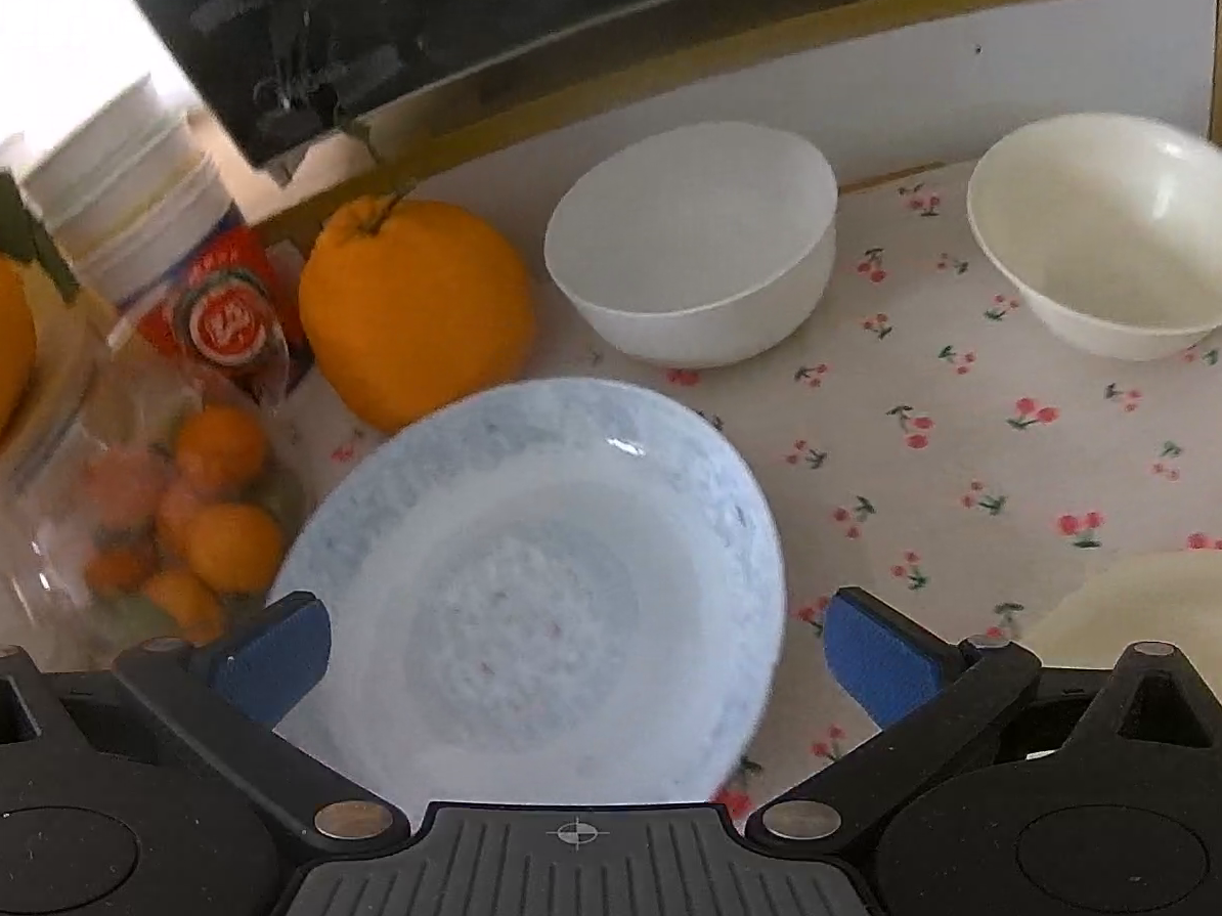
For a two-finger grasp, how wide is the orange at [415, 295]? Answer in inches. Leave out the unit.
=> 3
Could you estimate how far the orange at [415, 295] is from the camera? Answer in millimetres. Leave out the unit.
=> 266
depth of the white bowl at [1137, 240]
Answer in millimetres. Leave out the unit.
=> 229
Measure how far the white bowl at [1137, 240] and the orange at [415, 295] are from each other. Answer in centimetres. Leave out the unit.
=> 27
